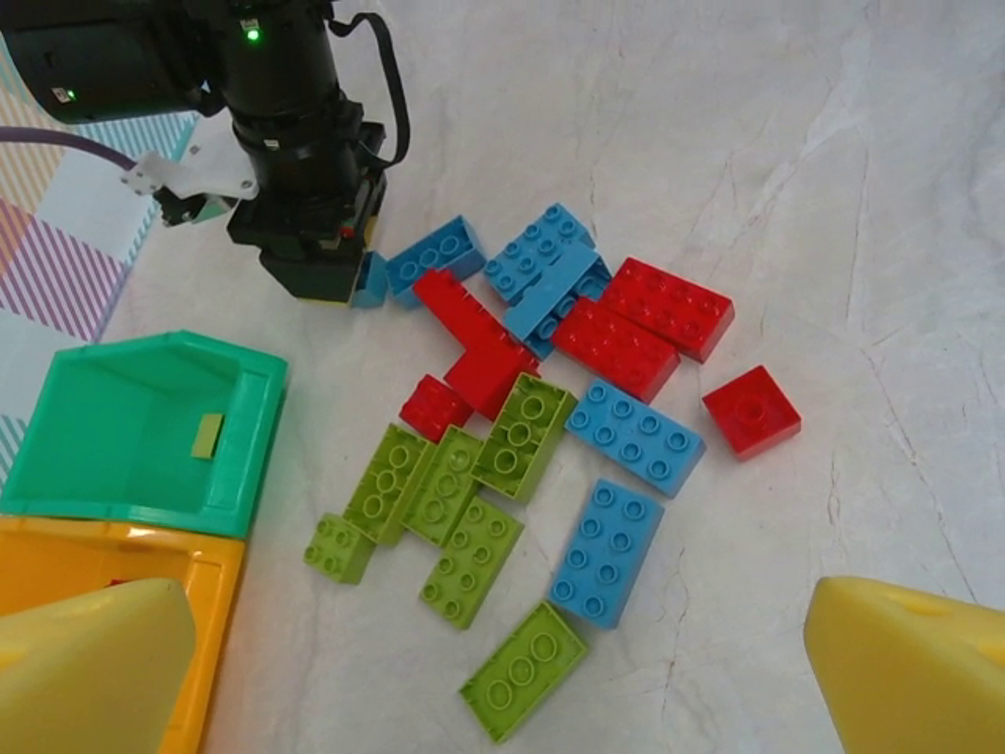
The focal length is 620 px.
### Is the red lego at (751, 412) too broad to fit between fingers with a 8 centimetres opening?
no

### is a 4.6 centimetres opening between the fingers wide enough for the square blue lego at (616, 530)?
yes

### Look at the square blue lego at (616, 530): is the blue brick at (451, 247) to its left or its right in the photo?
left

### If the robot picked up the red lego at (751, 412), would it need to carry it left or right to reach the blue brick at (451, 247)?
left

